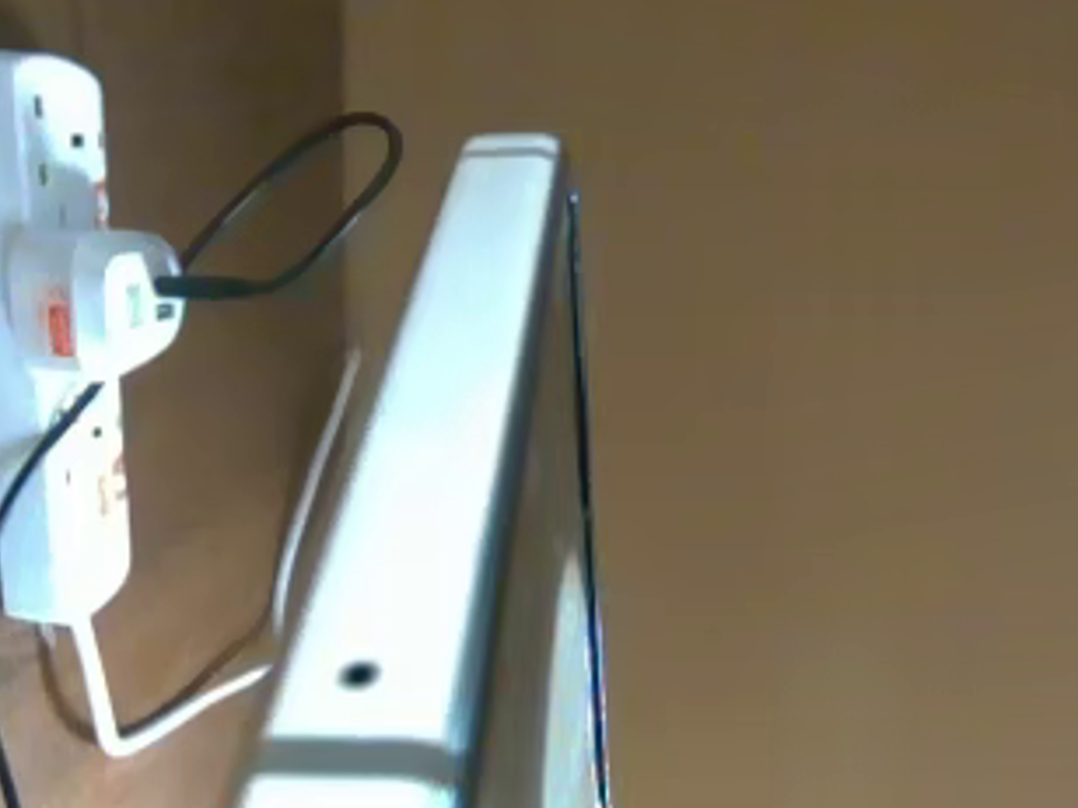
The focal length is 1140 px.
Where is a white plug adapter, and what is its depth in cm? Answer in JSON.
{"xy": [75, 323], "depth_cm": 37.8}
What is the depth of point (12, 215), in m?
0.387
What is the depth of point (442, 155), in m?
0.755
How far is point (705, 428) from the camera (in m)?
0.769
